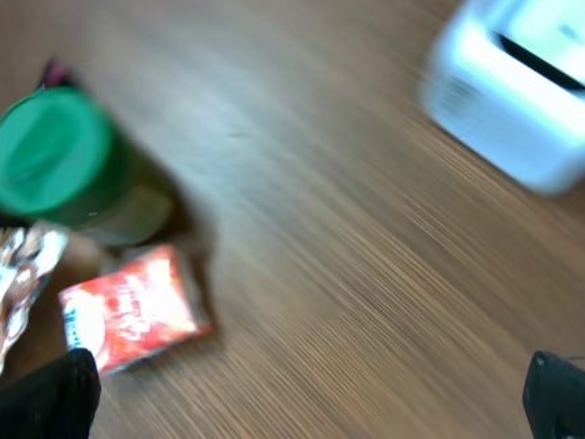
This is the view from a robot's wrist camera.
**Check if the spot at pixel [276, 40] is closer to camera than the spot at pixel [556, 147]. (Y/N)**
N

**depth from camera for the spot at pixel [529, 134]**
roughly 22.1 cm

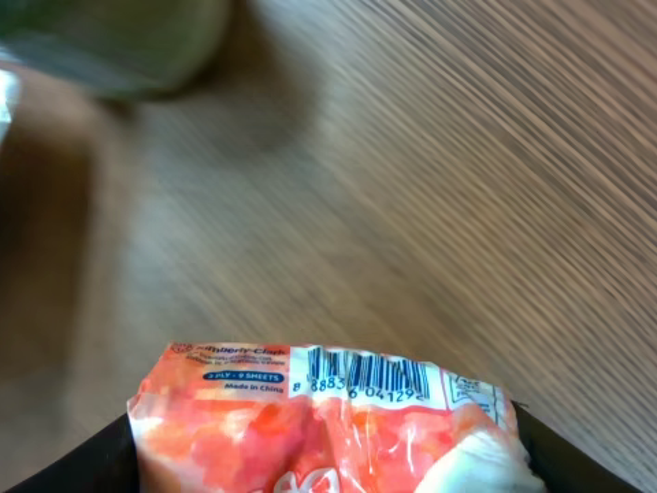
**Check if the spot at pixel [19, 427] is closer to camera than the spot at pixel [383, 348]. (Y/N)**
N

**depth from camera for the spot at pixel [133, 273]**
roughly 15.0 cm

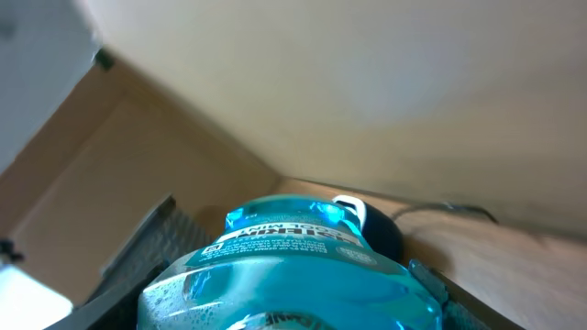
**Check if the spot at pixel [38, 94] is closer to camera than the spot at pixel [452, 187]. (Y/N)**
N

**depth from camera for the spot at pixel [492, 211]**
roughly 31.0 cm

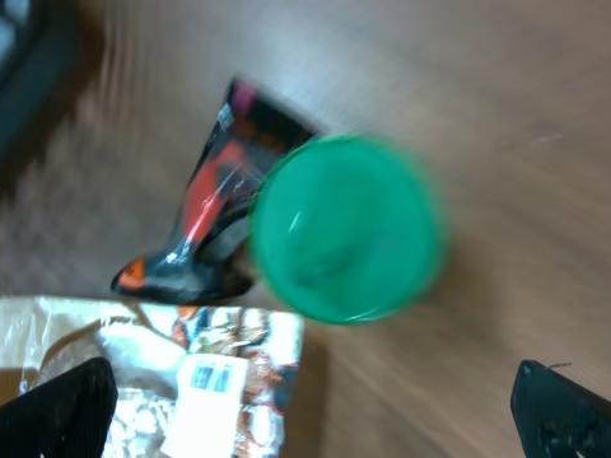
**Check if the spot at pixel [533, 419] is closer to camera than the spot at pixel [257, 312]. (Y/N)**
Y

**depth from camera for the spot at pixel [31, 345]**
roughly 27.1 cm

